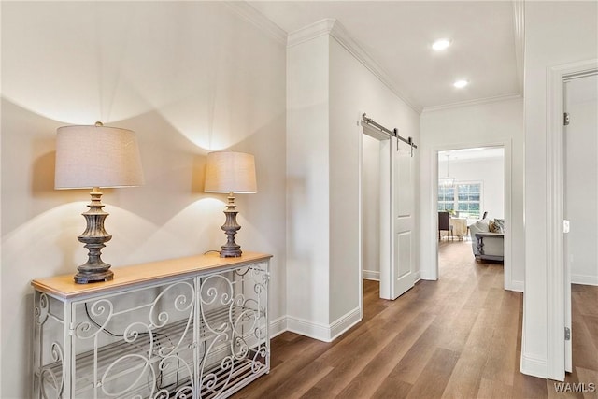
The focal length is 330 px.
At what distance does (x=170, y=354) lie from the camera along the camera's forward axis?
164 cm

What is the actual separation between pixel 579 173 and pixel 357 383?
466 centimetres

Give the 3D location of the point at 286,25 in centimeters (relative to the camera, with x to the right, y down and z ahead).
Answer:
(-11, -148, 279)

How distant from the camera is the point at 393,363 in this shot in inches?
93.1

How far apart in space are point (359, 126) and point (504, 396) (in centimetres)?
240

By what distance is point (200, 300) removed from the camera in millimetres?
1794

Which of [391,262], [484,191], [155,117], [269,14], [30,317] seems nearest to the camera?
[30,317]

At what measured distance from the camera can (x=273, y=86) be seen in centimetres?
285

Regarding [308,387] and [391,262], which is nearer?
[308,387]

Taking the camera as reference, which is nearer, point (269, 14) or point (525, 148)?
point (525, 148)

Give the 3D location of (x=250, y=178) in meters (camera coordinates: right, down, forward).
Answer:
(-0.31, -0.13, 2.14)

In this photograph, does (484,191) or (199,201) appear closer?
(199,201)

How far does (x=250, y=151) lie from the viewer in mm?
2621

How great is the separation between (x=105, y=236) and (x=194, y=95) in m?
1.14

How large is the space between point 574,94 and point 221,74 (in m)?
3.94

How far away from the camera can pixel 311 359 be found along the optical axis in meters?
2.40

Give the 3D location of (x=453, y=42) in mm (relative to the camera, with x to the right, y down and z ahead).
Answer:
(1453, -1475, 3076)

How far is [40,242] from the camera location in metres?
1.49

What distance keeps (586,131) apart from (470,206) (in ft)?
23.4

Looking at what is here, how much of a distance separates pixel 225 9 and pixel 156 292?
2.01m

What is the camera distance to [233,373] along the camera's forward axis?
210 centimetres

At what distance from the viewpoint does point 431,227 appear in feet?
16.4

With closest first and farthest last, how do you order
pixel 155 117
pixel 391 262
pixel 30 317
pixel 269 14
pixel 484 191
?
pixel 30 317 → pixel 155 117 → pixel 269 14 → pixel 391 262 → pixel 484 191
